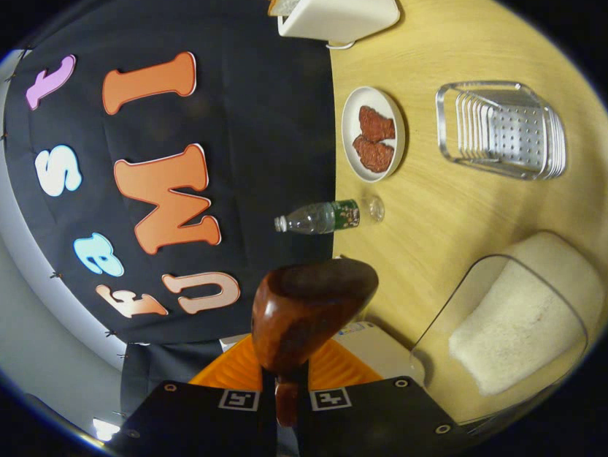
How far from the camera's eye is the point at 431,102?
9.88 inches

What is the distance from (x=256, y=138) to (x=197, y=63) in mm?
312

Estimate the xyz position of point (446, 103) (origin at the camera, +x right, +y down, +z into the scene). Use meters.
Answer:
(0.195, -0.183, 0.226)

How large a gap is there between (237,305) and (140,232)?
1.665 ft

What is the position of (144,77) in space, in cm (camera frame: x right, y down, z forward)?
(-42.5, -47.4, 39.8)

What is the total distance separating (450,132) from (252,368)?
0.344 m

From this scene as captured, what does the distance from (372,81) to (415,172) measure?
0.737ft

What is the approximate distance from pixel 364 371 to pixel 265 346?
0.158 ft

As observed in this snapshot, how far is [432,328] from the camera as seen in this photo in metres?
0.352

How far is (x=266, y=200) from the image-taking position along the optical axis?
28.08 inches

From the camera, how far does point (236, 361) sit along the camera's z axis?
9.0cm

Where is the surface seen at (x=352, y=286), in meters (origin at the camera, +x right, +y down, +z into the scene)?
(0.016, 0.021, 0.072)

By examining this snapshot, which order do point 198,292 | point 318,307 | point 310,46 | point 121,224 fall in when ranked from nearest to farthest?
point 318,307, point 310,46, point 121,224, point 198,292

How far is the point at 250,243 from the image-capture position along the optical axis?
0.779m

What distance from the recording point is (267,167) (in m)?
0.655

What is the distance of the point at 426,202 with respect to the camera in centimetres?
33.7

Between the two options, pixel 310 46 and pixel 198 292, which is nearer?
pixel 310 46

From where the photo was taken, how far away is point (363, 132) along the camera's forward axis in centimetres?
42.8

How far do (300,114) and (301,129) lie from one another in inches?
2.04

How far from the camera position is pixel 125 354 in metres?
0.861

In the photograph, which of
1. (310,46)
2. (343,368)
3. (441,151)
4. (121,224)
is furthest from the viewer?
(121,224)

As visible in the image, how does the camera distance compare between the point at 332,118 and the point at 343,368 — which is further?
the point at 332,118

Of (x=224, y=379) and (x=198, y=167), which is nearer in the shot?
(x=224, y=379)
